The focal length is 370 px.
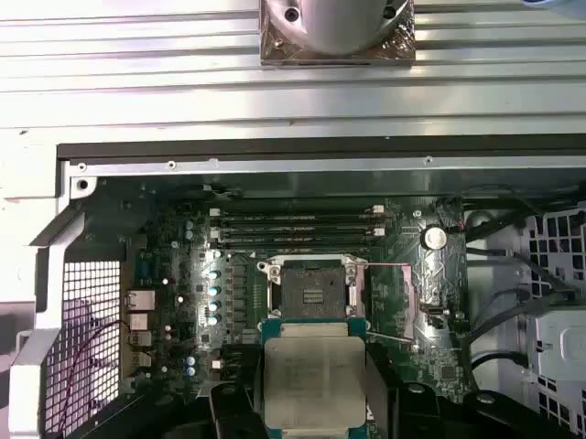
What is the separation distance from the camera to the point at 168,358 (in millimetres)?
331

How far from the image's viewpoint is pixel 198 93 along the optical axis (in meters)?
0.378

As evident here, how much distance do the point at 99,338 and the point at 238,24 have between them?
32.9 cm

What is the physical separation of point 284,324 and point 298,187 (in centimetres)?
16.4

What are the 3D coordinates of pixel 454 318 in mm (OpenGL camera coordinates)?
(150, -87, -331)

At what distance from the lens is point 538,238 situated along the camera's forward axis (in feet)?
1.070

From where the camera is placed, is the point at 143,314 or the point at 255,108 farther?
the point at 255,108

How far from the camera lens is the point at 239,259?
1.114 ft

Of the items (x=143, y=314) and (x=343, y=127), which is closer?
(x=143, y=314)

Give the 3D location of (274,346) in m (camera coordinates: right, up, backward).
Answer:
(-0.007, -0.051, -0.152)

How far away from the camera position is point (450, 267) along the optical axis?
1.099 ft

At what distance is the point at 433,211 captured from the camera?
33.9 cm

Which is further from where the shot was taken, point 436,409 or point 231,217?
point 231,217

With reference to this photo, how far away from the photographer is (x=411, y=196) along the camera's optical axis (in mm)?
341

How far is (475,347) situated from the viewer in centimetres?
34.2

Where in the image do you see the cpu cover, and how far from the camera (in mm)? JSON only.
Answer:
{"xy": [389, 303], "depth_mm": 334}

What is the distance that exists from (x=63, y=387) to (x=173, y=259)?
0.138 metres

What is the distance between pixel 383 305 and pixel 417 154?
0.180 meters
